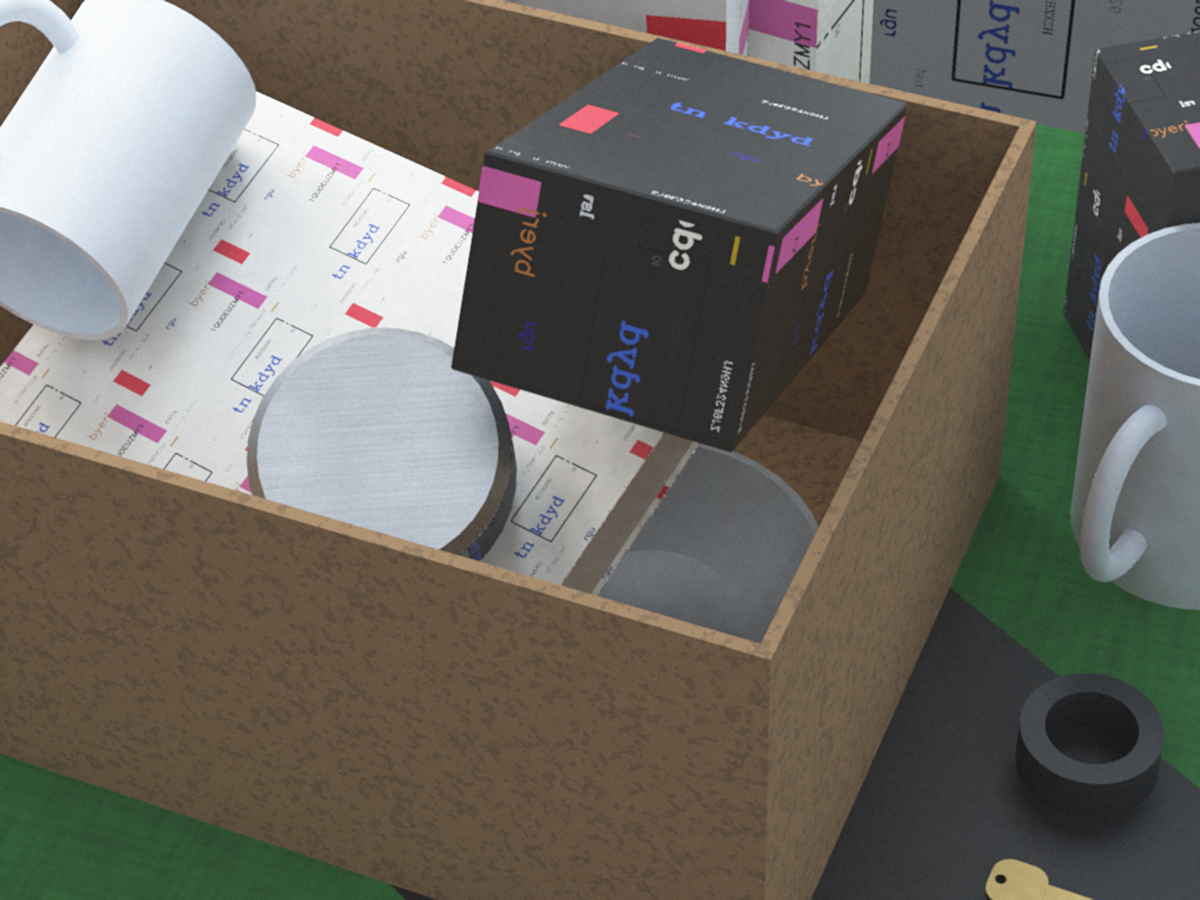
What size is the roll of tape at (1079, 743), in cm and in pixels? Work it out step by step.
Real size ≈ 4.8 cm
Edges: (1018, 733), (1160, 758)
Size in the image = √((1160 - 1018)² + (758 - 733)²) = 144 px
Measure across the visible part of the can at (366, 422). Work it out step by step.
Real size ≈ 8.4 cm
Edges: (265, 393), (516, 466)
Size in the image = √((516 - 265)² + (466 - 393)²) = 261 px
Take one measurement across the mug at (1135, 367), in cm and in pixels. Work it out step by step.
Real size ≈ 13.0 cm
Edges: (1135, 241), (1135, 594)
Size in the image = 594 - 241 = 353 px
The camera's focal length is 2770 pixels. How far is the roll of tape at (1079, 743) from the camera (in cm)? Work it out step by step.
Distance = focal length × real size / size in the image = 2770 × 4.8 / 144 = 92.3 cm
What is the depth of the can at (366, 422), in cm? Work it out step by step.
Distance = focal length × real size / size in the image = 2770 × 8.4 / 261 = 89.1 cm
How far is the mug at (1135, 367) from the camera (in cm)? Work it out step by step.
Distance = focal length × real size / size in the image = 2770 × 13.0 / 353 = 102.0 cm
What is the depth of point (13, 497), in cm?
86.6
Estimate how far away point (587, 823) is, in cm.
86.0
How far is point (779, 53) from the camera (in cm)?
110.8
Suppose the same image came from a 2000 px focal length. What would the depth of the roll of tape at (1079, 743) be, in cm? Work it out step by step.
Distance = focal length × real size / size in the image = 2000 × 4.8 / 144 = 66.7 cm
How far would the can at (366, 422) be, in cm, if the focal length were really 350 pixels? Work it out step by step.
Distance = focal length × real size / size in the image = 350 × 8.4 / 261 = 11.3 cm
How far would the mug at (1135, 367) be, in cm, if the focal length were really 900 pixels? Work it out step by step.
Distance = focal length × real size / size in the image = 900 × 13.0 / 353 = 33.1 cm
